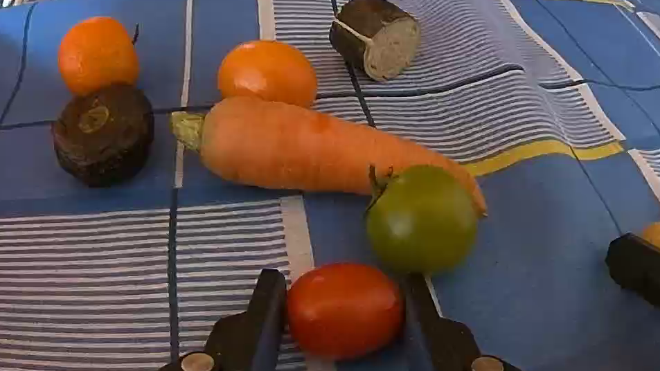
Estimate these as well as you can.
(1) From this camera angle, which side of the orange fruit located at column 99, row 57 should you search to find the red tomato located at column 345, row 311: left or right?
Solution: right
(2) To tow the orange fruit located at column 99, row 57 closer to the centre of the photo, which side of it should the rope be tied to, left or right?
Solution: right
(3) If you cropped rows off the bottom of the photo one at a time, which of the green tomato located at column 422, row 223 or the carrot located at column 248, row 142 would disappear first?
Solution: the green tomato
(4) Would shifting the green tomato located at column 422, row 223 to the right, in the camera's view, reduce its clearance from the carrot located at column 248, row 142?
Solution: no
